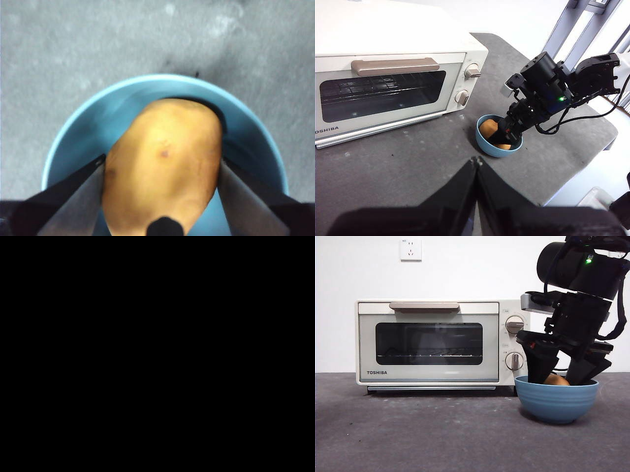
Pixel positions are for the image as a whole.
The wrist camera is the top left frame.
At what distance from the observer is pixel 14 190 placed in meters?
0.174

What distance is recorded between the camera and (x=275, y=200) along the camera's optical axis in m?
0.084

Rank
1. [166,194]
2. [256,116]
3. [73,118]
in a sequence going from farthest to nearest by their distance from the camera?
[256,116]
[73,118]
[166,194]

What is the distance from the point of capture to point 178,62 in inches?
6.72

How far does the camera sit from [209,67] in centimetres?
16.9

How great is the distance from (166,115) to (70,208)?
5.7 centimetres

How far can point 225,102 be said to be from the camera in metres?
0.115

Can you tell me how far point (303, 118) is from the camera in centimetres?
16.2

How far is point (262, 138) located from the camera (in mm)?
109

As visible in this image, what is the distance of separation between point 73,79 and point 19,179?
0.088m

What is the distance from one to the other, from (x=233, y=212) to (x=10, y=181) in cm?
16.7

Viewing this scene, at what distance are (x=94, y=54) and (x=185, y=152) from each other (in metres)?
0.118

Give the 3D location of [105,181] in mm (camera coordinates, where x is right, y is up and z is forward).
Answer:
(-28, -33, 113)

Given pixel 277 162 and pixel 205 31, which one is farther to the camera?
pixel 205 31

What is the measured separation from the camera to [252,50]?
0.549 ft

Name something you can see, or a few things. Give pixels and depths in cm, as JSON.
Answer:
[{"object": "potato", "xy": [165, 164], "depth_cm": 9.9}]

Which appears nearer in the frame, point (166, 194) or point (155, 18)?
point (166, 194)

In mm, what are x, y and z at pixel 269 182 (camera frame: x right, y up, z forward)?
(55, -33, 113)
